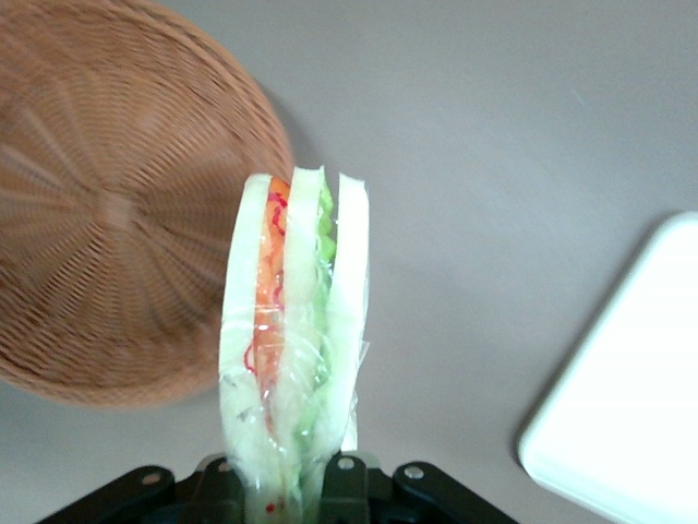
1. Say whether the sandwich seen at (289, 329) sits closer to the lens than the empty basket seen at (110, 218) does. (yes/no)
yes
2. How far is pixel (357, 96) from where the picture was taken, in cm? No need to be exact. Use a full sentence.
The estimated depth of pixel (357, 96) from the camera is 33 centimetres.
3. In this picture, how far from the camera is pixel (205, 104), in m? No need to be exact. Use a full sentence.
The estimated depth of pixel (205, 104) from the camera is 0.31 metres.
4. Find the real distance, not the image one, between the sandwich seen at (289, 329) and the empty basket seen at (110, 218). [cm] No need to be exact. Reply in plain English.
Straight-line distance, the sandwich seen at (289, 329) to the empty basket seen at (110, 218): 28 centimetres.
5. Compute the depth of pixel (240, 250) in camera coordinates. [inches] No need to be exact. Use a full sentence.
The distance from the camera to pixel (240, 250) is 5 inches.
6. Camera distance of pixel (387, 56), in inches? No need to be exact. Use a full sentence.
In this image, the depth of pixel (387, 56) is roughly 13 inches.
